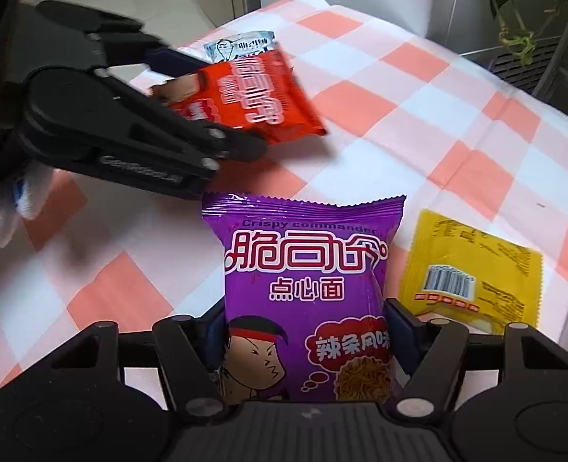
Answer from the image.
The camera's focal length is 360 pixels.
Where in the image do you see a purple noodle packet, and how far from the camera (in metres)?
<309, 300>, 0.117 meters
